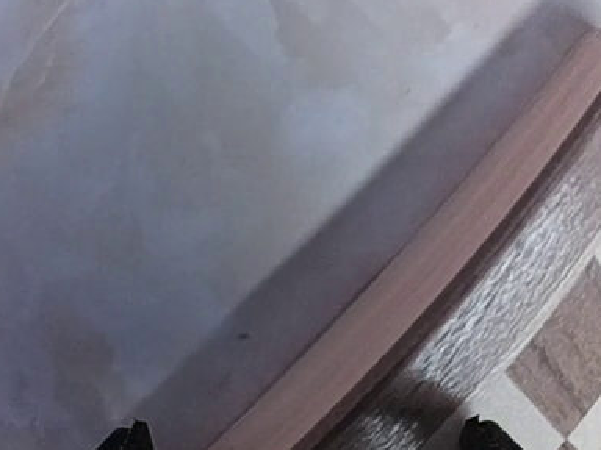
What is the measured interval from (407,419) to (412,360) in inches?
0.46

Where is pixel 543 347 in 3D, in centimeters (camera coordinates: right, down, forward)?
(4.8, 2.5, 10.1)

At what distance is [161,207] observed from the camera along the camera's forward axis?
0.10 m

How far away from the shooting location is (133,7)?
0.306ft

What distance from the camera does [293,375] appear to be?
0.362 feet

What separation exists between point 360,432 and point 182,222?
5.0 centimetres

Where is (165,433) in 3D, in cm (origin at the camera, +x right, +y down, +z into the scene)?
(-2.8, 4.4, 10.9)

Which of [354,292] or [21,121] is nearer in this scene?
[21,121]

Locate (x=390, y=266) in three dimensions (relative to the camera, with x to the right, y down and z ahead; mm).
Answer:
(19, 9, 115)

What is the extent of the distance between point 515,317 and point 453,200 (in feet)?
0.10

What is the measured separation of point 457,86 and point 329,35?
31 millimetres

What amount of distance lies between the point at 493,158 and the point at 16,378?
110 millimetres

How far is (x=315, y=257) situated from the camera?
0.11 metres

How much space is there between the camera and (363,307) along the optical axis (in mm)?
111

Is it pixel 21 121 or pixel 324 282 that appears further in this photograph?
pixel 324 282

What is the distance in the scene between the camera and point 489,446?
0.08m

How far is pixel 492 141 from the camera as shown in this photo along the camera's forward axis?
11.9 centimetres

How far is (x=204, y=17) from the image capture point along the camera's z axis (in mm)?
97

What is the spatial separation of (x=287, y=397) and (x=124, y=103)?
64 mm

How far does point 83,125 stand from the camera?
9.5cm
